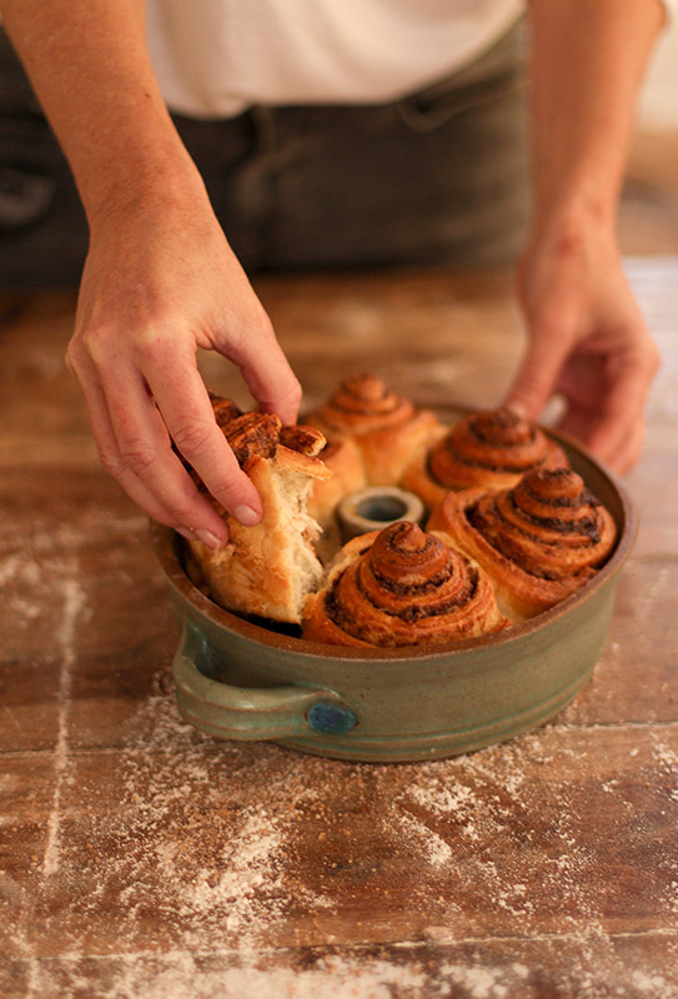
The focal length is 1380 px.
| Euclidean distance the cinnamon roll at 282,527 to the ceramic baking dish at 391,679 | 10 cm |
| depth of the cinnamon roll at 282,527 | 71 cm |
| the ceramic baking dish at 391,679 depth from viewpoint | 68 cm |
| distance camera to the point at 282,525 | 71 cm |
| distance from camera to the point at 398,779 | 72 cm |
